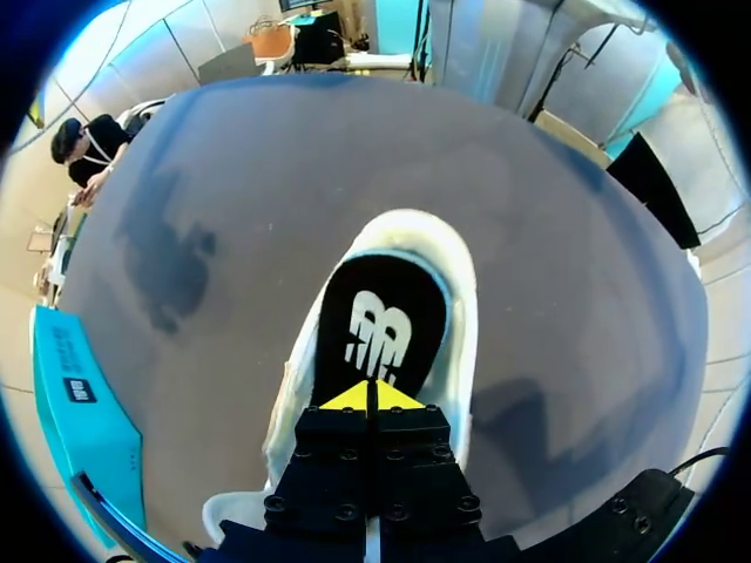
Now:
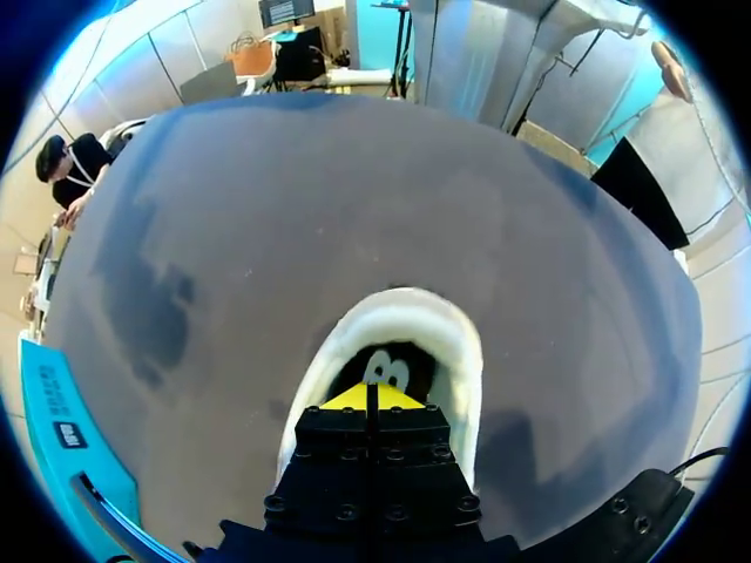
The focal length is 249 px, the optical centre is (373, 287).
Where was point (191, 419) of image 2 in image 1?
[202, 365]
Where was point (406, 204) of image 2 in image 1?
[417, 171]
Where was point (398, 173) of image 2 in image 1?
[410, 144]
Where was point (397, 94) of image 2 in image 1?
[415, 78]
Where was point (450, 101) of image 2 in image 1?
[465, 86]
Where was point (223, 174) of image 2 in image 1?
[247, 143]
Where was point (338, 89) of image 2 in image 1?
[357, 72]
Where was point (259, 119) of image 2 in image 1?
[281, 95]
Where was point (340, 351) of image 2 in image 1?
moved
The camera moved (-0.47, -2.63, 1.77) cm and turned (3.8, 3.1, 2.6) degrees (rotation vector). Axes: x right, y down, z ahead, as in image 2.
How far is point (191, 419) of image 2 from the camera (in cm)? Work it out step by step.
In image 1: (202, 365)
Lens distortion: too large to triangulate
Depth ≈ 16.3 cm
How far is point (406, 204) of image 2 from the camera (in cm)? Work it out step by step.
In image 1: (417, 171)
Lens distortion: too large to triangulate
Depth ≈ 22.8 cm
